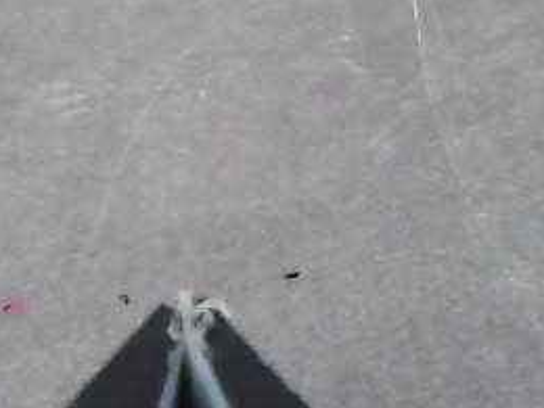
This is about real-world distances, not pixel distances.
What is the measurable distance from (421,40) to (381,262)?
0.449 feet

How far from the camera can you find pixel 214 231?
31.1 cm

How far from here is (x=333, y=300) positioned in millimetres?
286

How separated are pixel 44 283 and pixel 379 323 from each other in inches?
4.10

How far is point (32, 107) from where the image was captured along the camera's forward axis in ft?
1.225

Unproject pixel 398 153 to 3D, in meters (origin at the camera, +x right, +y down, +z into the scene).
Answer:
(0.045, -0.018, 0.339)

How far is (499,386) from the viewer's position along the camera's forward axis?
260 millimetres

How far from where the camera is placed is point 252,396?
0.102m

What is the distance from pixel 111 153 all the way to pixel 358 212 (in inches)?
3.76

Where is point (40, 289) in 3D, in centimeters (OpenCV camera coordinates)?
(-7.2, 2.7, 29.3)

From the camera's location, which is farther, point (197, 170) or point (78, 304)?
point (197, 170)

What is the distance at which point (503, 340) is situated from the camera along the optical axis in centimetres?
27.2

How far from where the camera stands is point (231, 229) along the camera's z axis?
1.023 ft

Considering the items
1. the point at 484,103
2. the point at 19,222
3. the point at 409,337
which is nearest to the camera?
the point at 409,337

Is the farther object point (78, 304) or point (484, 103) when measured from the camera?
point (484, 103)

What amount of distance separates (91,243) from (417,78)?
14.9 cm

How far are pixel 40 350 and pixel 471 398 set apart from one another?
0.121 metres

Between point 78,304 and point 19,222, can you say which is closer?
point 78,304

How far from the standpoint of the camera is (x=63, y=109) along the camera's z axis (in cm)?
37.1

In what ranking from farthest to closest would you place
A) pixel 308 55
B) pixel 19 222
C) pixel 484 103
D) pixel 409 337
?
pixel 308 55
pixel 484 103
pixel 19 222
pixel 409 337

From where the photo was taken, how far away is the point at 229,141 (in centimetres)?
34.9

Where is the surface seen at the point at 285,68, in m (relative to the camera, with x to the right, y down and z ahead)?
(0.006, -0.056, 0.389)

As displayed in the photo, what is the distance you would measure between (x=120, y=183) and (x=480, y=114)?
0.136m
